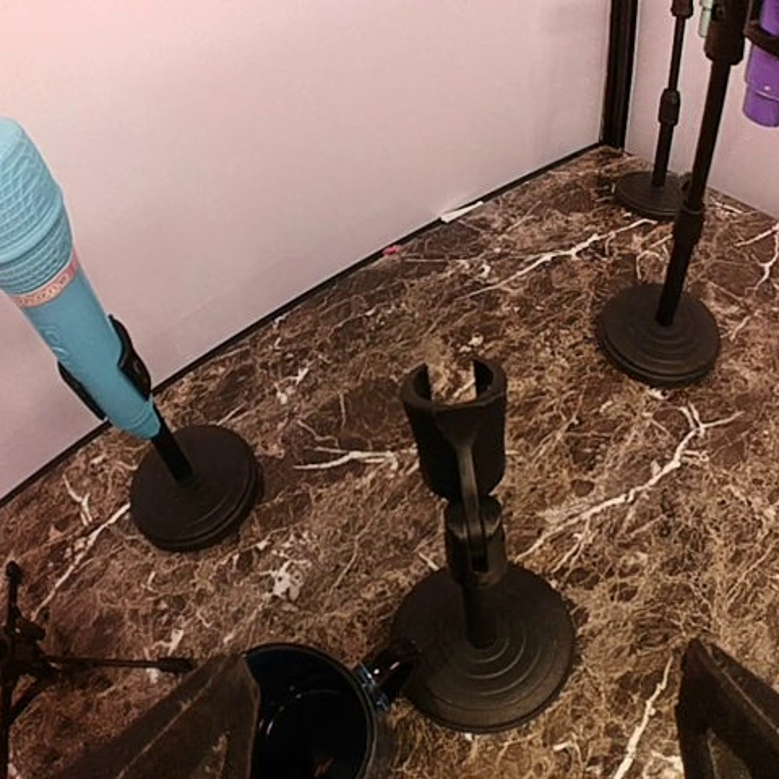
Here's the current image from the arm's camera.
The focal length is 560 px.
(1) Tell me the along-axis distance from the gripper's tips to the stand @ (490, 628).
A: 147 millimetres
B: 16 millimetres
C: 70 millimetres
D: 33 millimetres
Solution: A
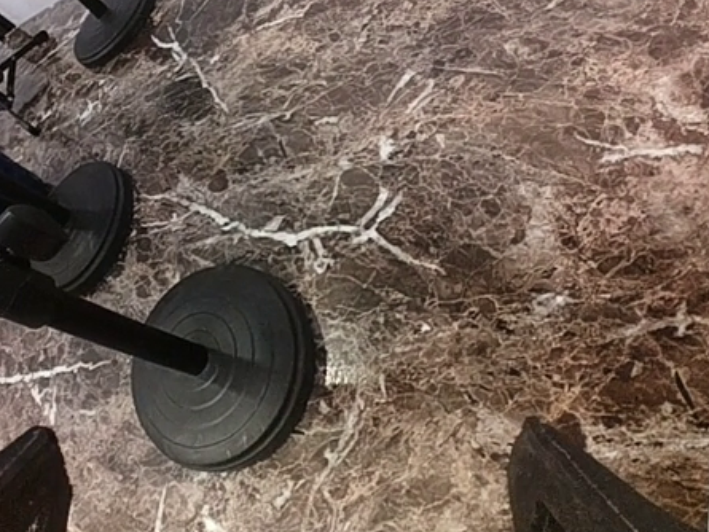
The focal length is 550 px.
(2) Tell me the along-axis distance from the gripper's tips to the stand @ (227, 346).
A: 145 millimetres
B: 304 millimetres
Solution: A
